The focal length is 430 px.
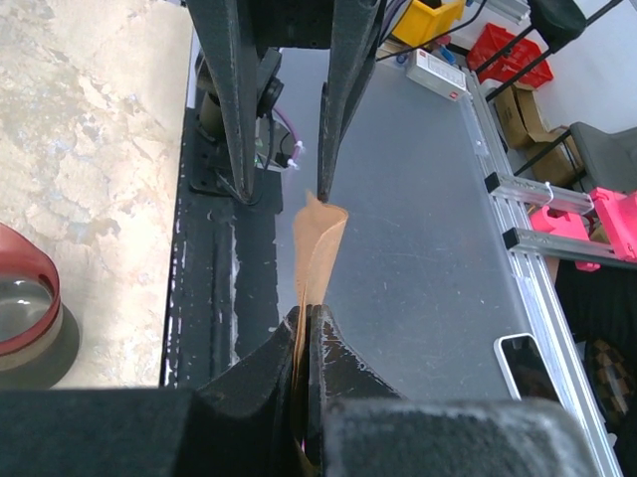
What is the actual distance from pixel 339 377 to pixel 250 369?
2.0 cm

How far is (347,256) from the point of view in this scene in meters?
0.537

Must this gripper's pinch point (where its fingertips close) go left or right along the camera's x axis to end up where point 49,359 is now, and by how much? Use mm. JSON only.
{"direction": "left", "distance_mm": 204}

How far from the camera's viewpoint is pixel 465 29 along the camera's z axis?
264.7 cm

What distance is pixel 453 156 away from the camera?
0.739 metres

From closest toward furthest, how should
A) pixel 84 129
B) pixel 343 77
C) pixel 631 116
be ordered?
pixel 343 77 → pixel 84 129 → pixel 631 116

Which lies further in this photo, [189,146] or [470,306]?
[470,306]

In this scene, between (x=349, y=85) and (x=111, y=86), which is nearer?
(x=349, y=85)

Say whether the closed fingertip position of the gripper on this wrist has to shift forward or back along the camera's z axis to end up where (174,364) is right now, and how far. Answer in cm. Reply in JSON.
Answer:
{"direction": "forward", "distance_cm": 25.0}

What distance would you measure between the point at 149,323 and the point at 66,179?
0.174 m

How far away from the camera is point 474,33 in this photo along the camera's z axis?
265.4 centimetres

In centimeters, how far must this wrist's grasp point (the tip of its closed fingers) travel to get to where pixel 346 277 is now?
37.6

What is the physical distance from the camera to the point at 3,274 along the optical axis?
0.304 m

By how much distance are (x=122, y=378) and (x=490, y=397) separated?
420mm

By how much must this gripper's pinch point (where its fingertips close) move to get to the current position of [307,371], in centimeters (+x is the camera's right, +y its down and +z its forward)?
(-0.1, 0.6, -4.5)

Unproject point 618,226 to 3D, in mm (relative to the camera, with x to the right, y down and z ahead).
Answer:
(565, -23, 777)

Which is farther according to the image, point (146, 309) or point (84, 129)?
point (84, 129)

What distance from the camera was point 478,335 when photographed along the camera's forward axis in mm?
566

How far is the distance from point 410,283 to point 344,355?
473 mm

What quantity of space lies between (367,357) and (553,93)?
278.3cm

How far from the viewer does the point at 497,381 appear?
540 mm

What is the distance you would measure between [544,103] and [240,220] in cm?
279.6

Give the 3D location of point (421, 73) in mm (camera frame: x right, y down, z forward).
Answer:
(191, -306, 784)

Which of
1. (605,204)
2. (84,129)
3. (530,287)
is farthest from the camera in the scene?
(605,204)

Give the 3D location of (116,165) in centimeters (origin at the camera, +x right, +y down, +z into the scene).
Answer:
(-22.0, -8.0, 47.4)

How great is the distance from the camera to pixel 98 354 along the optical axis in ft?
1.245

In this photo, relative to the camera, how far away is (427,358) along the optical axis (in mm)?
513
